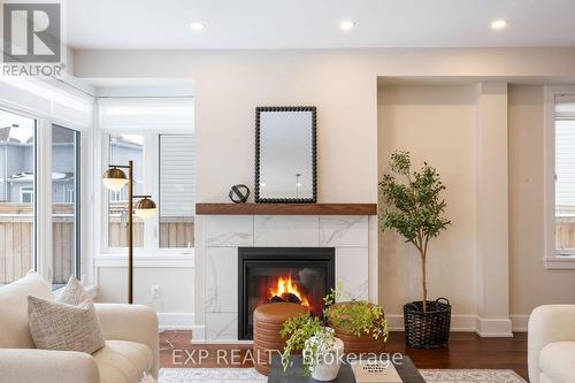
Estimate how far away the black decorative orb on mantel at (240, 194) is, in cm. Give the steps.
Opposite edges: (228, 193), (250, 193)
Actual span ≈ 19.4 cm
Apparent span = 250 - 228 = 22 px
Focal length ≈ 420 px
Distance = focal length · actual span / apparent span = 420 · 19.4 / 22 = 370.4 cm
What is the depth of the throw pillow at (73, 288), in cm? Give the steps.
Opposite edges: (69, 277), (92, 301)
Actual span ≈ 18.6 cm
Apparent span = √((92 - 69)² + (301 - 277)²) = 33 px
Distance = focal length · actual span / apparent span = 420 · 18.6 / 33 = 236.7 cm
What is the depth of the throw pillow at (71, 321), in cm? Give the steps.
Opposite edges: (28, 324), (102, 331)
Actual span ≈ 36.7 cm
Apparent span = √((102 - 28)² + (331 - 324)²) = 74 px
Distance = focal length · actual span / apparent span = 420 · 36.7 / 74 = 208.3 cm
